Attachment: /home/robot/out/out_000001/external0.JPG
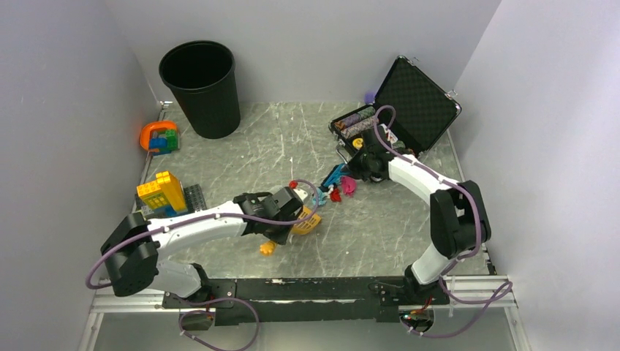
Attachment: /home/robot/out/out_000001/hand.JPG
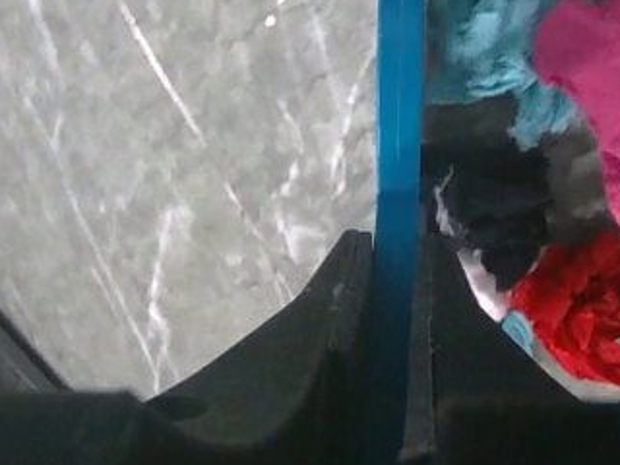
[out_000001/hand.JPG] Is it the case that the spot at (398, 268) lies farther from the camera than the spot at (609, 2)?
nope
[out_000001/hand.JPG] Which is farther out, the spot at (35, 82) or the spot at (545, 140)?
the spot at (35, 82)
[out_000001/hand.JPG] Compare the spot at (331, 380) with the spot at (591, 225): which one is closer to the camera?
the spot at (331, 380)
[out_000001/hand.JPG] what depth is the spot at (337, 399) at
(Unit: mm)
78 mm
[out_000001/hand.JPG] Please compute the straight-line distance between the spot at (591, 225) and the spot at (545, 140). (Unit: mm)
26 mm
